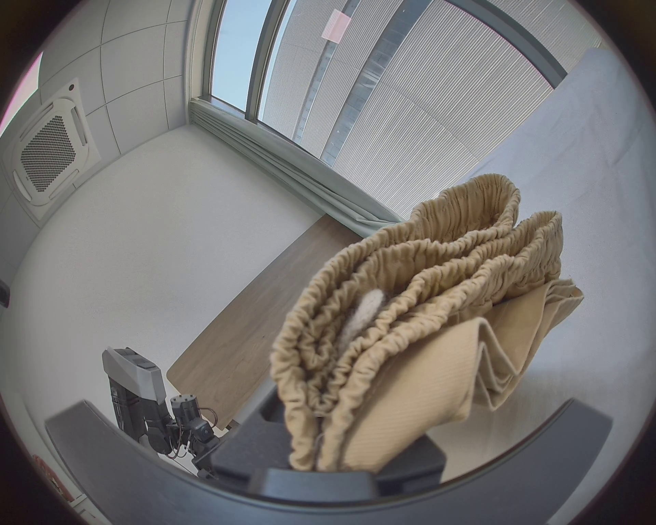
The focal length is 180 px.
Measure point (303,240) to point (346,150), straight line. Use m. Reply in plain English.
The vector from point (303,240) to point (346,150) has a length of 0.677m.
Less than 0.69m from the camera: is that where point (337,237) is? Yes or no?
no
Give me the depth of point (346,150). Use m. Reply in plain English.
The depth of point (346,150) is 1.057m.
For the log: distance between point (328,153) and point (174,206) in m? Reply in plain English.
Straight-line distance, point (328,153) to point (174,206): 1.172m.
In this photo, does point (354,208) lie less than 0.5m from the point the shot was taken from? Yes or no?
no
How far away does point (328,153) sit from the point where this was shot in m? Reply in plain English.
As far as I can tell, point (328,153) is 1.142m from the camera.
